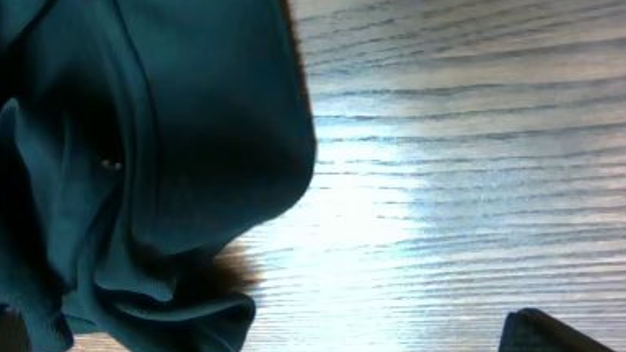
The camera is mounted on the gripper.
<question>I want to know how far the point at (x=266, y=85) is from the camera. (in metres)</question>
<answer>0.18 metres</answer>
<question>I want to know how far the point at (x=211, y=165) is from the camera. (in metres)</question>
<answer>0.19 metres</answer>
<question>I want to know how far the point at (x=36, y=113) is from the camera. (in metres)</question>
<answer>0.18 metres</answer>
